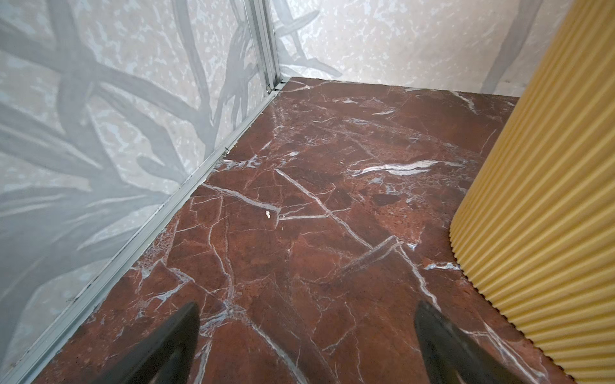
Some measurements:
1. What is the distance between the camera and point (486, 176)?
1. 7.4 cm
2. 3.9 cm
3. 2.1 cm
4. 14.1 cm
4. 14.1 cm
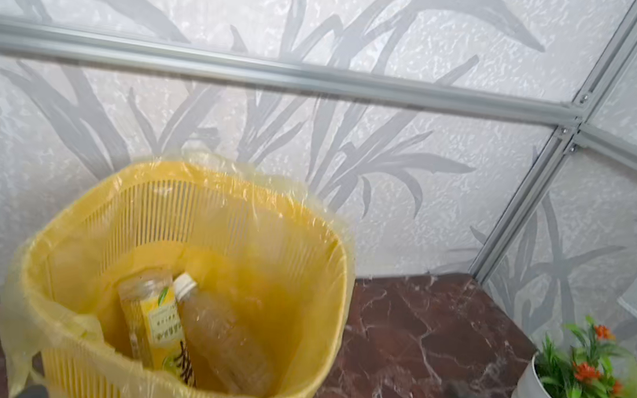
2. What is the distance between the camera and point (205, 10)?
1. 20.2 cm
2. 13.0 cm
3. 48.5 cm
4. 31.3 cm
3. 48.5 cm
